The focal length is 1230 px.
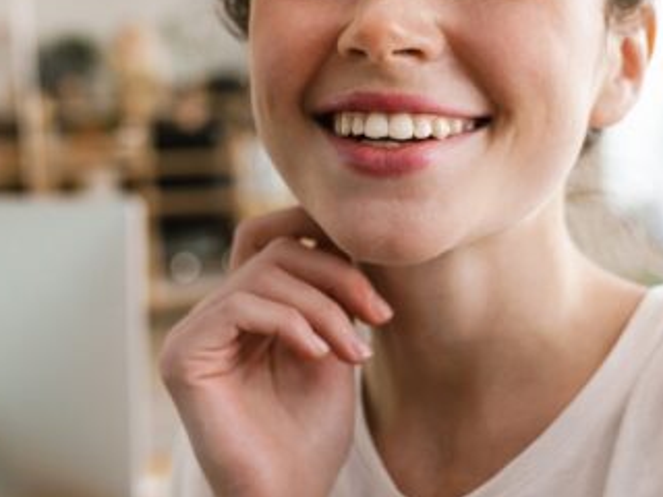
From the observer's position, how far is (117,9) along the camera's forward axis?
483 centimetres

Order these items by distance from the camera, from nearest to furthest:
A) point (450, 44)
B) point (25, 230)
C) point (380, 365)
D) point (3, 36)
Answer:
point (450, 44) → point (380, 365) → point (25, 230) → point (3, 36)

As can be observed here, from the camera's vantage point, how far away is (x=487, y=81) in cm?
82

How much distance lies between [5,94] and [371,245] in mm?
4253

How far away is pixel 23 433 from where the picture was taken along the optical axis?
1726mm

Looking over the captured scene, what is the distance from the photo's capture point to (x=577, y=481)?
846 mm

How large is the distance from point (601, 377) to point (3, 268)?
1017mm

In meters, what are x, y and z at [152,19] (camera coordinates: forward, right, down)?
(4.94, -0.71, -0.91)

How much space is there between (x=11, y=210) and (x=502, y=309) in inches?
36.6

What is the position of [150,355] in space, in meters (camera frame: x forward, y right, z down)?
(5.62, -0.81, 0.48)

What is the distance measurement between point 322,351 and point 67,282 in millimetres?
825

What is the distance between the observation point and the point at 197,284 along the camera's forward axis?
6094 mm

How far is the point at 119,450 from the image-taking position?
172 cm

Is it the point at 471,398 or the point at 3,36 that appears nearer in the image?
the point at 471,398

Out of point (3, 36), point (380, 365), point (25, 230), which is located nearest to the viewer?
point (380, 365)

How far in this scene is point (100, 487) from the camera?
1.75m

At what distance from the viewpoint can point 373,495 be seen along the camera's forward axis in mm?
942

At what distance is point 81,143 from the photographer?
17.3 ft

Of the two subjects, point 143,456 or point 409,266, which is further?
point 143,456

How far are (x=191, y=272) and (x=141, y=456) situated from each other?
4449 mm

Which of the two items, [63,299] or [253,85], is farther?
[63,299]

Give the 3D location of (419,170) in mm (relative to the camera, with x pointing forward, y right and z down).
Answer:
(825, 59, -52)

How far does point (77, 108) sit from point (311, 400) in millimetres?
4230
